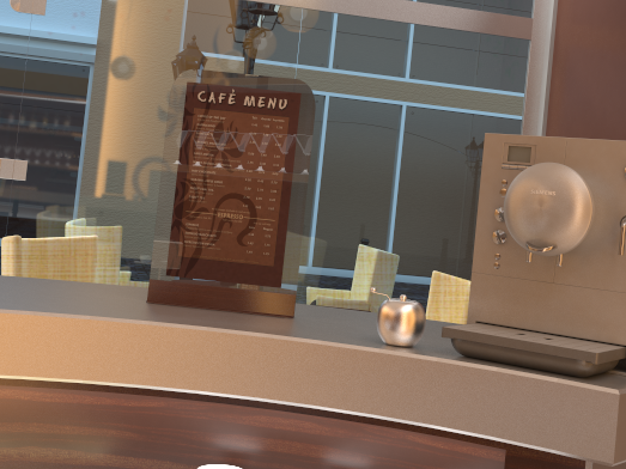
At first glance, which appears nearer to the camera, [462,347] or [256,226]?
[462,347]

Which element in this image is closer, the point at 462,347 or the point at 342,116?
the point at 462,347

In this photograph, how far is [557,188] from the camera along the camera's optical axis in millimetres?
1536

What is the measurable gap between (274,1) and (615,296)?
17.3ft

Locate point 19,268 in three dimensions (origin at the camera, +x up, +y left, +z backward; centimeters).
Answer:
(-15, 128, -466)

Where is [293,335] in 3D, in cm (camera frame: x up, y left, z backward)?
(-15, 3, -162)

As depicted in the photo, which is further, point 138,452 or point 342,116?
point 342,116

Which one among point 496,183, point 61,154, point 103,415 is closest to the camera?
point 496,183

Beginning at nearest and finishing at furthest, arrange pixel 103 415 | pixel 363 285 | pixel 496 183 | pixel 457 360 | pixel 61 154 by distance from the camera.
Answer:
pixel 457 360, pixel 496 183, pixel 103 415, pixel 61 154, pixel 363 285

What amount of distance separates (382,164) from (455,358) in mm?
5257

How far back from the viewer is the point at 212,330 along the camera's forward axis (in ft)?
5.27

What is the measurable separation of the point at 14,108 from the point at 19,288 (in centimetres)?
469

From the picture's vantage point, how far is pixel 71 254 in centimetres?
524

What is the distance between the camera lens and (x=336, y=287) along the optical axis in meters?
6.75

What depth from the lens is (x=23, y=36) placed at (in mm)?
6271

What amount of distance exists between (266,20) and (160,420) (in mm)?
5050

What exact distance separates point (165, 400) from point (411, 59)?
5.25 m

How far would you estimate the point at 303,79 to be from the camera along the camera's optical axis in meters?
6.63

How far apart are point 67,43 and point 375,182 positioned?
6.87ft

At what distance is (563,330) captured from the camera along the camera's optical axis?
1.60m

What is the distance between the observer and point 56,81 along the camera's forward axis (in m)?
6.33

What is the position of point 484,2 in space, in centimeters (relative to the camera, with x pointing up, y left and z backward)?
(151, -112, -685)

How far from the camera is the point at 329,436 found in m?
1.77
